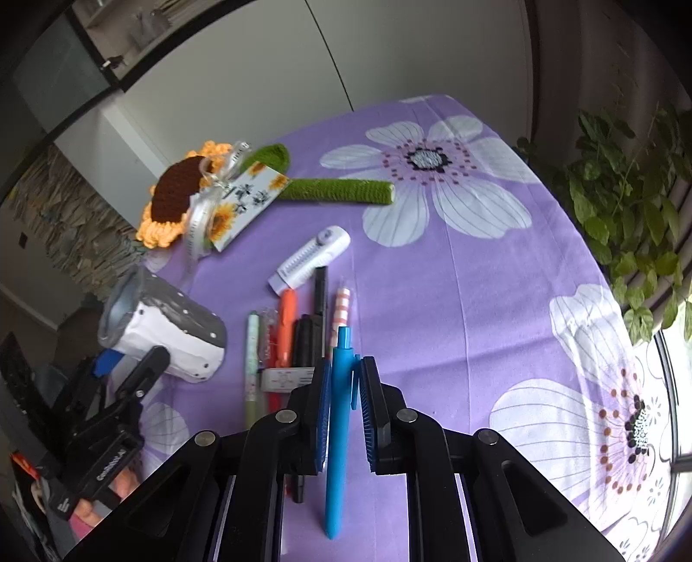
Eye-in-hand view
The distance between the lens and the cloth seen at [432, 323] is 0.172 m.
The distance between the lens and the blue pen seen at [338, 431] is 0.111 m.
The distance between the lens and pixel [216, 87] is 0.431 m.
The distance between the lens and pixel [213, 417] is 0.188 m.
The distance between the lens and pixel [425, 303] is 0.181 m.
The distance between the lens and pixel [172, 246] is 0.354 m.
